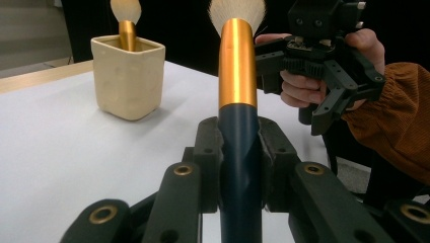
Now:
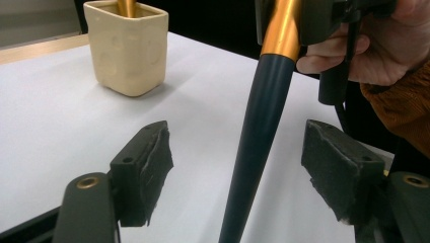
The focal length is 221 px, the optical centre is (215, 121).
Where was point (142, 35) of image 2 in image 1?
[143, 66]
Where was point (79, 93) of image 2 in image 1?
[81, 118]
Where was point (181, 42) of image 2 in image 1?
[174, 68]
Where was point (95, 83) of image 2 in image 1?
[96, 109]
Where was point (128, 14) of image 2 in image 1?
[129, 47]
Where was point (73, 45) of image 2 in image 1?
[71, 72]
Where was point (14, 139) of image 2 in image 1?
[24, 162]
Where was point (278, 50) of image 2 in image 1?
moved
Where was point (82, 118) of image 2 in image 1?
[86, 142]
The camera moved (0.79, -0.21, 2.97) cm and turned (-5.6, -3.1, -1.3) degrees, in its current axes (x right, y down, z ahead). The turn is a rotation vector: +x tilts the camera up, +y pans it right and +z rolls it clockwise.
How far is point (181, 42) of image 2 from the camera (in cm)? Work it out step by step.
In image 1: (174, 68)
Lens distortion: small
Without the rotation = (174, 68) rotated by (5.6, 3.1, 1.3) degrees = (187, 44)
Disparity in x = 187 - 181 = 6 px, too small to triangulate
Estimated depth ~ 53.9 cm
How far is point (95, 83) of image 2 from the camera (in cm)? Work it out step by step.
In image 1: (96, 109)
Lens distortion: small
Without the rotation = (96, 109) rotated by (5.6, 3.1, 1.3) degrees = (110, 85)
Disparity in x = 110 - 95 = 15 px
Pixels from centre = 110 - 215 = -105 px
Depth = (focal length * move right - pixels from centre * move ahead) / disparity = (221 * 0.79 - (-105) * 2.97) / 15 = (174.59 - (-311.85)) / 15 = 486.44 / 15 = 32.4 cm
